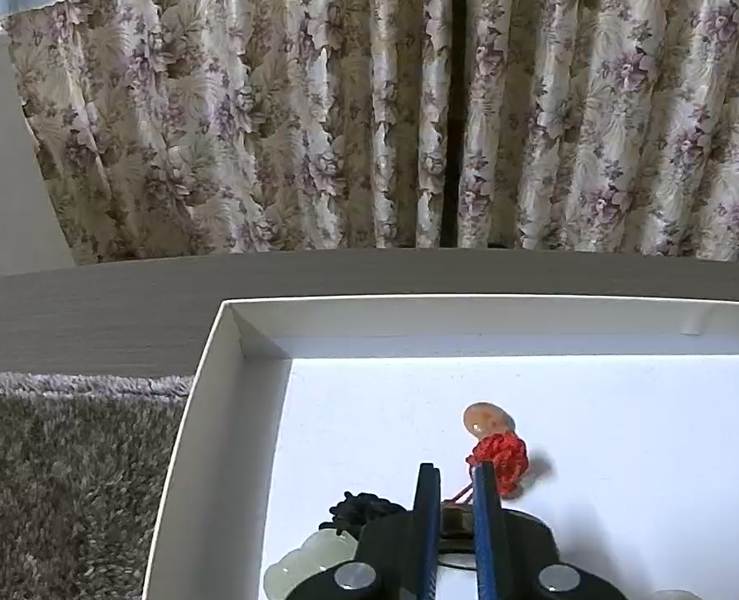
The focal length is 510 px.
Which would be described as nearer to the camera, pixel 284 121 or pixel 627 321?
pixel 627 321

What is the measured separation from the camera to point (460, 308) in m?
0.206

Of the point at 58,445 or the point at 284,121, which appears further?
the point at 284,121

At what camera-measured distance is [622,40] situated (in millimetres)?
1028

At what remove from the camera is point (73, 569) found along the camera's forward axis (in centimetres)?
15.1

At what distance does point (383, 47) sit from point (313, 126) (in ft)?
0.884

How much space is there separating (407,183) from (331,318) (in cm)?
119.1

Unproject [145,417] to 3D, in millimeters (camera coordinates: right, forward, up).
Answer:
(-100, 205, -48)

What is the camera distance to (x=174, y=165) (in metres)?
1.375

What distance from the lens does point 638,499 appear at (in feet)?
0.526

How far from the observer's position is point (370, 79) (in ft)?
3.889

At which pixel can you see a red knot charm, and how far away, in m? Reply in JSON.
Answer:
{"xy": [495, 442], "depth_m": 0.171}

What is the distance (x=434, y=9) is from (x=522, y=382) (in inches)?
43.30

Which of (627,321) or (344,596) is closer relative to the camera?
(344,596)

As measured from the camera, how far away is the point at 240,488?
0.172 m

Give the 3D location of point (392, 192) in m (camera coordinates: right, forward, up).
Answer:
(0.056, 1.353, 0.287)

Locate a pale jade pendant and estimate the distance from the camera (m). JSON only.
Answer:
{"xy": [307, 558], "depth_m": 0.144}

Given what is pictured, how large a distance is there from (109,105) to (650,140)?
4.942 feet

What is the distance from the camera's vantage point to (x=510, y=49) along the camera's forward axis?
1102 mm
